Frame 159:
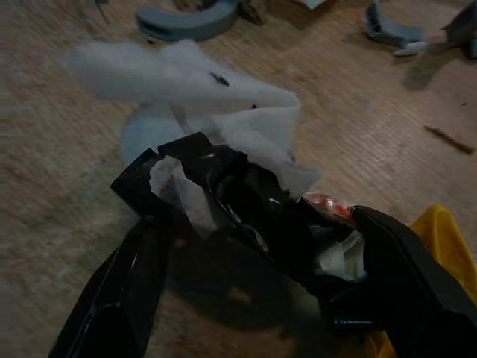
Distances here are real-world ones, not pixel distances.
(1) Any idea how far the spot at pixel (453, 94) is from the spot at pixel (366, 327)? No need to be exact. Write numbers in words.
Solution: one hundred forty-eight millimetres
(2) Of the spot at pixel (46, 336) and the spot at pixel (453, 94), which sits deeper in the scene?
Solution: the spot at pixel (453, 94)
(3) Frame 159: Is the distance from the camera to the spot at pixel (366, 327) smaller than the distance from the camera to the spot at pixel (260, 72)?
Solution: yes
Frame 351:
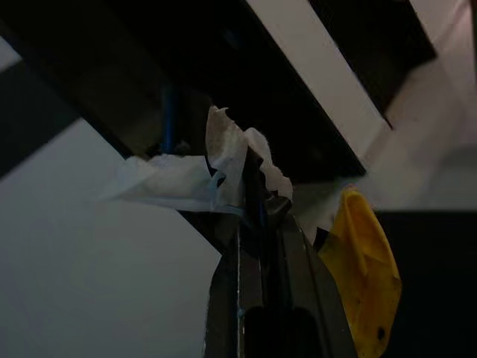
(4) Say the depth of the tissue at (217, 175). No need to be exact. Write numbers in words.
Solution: one hundred two millimetres
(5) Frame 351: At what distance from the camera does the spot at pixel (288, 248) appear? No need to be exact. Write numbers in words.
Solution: eighty-one millimetres
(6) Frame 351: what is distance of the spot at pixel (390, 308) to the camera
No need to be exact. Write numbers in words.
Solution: one hundred six millimetres
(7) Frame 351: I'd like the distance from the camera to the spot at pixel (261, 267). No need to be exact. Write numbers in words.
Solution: seventy-seven millimetres
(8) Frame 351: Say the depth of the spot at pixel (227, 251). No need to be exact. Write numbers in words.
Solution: eighty-six millimetres
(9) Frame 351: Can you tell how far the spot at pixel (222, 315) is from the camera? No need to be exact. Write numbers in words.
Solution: sixty-seven millimetres
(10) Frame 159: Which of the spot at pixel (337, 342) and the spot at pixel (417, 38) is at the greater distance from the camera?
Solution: the spot at pixel (417, 38)
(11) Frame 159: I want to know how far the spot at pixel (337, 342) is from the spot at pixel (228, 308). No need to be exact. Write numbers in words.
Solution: thirty-seven millimetres
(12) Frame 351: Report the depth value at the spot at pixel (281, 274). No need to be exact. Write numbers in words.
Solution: seventy-five millimetres
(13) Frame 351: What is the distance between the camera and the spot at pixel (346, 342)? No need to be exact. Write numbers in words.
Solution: sixty-five millimetres
